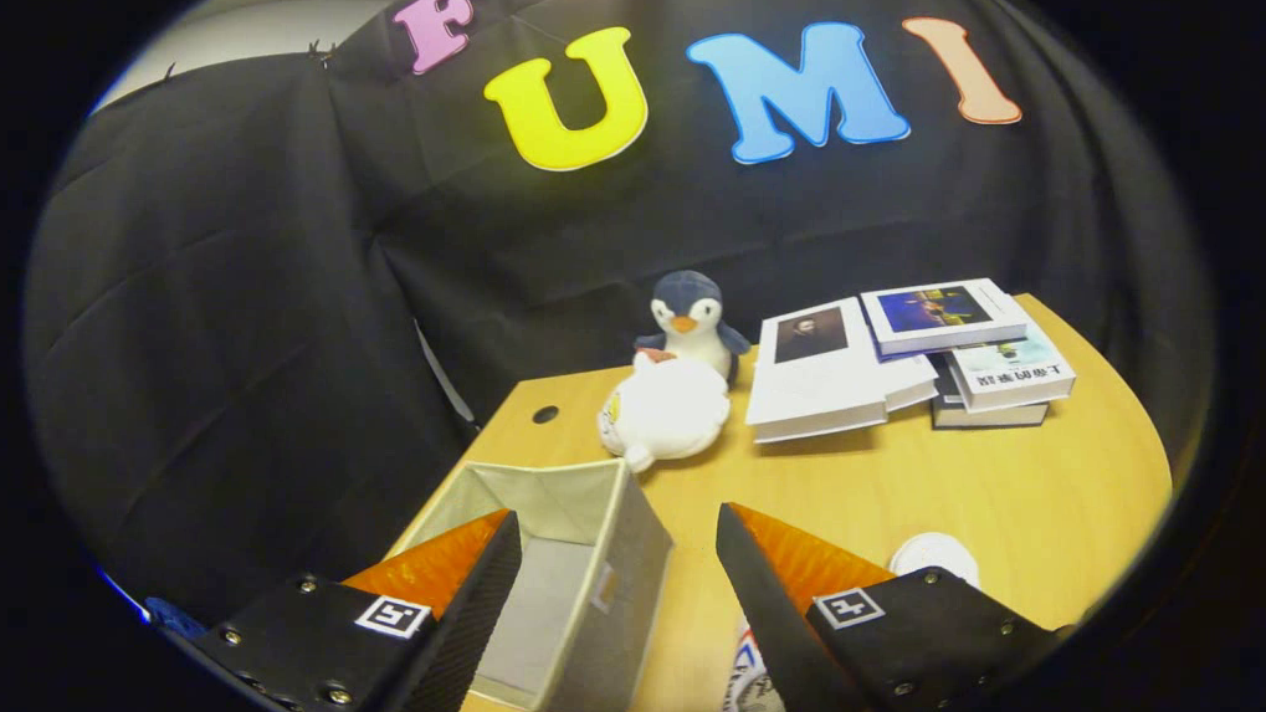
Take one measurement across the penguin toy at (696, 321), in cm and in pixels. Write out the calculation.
Physical span ≈ 16.7 cm
Opposite edges: (651, 302), (751, 344)
Span in pixels = √((751 - 651)² + (344 - 302)²) = 108 px
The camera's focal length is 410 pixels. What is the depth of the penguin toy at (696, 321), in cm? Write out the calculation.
Distance = focal length × physical span / span in pixels = 410 × 16.7 / 108 = 63.4 cm
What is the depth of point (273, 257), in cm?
69.3
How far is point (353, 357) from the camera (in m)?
0.887
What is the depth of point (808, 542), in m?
0.104
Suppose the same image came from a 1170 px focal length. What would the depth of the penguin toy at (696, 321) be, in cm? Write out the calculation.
Distance = focal length × physical span / span in pixels = 1170 × 16.7 / 108 = 180.9 cm
